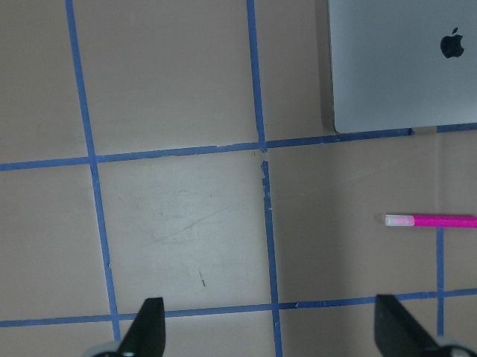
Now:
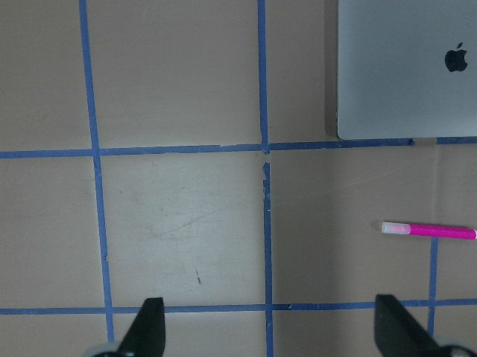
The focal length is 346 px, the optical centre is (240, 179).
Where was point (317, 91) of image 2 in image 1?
[311, 85]
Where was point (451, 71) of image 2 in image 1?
[447, 57]
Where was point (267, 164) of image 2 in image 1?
[265, 162]
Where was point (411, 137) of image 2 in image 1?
[411, 127]
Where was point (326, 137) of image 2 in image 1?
[323, 132]
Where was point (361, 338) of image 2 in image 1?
[371, 333]
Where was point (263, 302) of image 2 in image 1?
[269, 301]
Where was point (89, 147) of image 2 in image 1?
[85, 155]
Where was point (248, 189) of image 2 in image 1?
[248, 188]
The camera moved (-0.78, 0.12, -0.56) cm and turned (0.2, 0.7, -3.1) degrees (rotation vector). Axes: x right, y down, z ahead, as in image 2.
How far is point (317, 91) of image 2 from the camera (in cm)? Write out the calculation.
Same point in image 1: (311, 85)
Lens distortion: small
Corrected for the turn = (311, 85) rotated by (-0.2, -0.7, 3.1) degrees = (311, 90)
Parallax in x = 311 - 317 = -6 px, too small to triangulate
Depth ≈ 47.6 cm
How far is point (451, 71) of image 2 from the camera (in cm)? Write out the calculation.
Same point in image 1: (447, 57)
Lens distortion: small
Corrected for the turn = (447, 57) rotated by (-0.2, -0.7, 3.1) degrees = (447, 70)
Parallax in x = 447 - 451 = -4 px, too small to triangulate
Depth ≈ 46.0 cm
